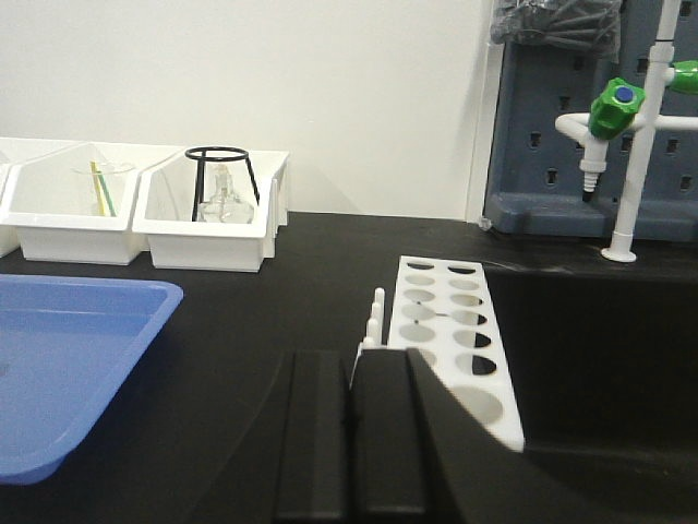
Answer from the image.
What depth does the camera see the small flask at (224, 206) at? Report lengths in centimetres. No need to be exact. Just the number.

71

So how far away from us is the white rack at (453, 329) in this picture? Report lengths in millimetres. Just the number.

347

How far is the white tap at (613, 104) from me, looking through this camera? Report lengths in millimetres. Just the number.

502

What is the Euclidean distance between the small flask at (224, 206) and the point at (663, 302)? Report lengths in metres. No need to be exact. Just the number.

0.56

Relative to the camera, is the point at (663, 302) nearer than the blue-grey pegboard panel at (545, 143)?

Yes.

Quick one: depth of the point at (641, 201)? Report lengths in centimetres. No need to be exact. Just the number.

83

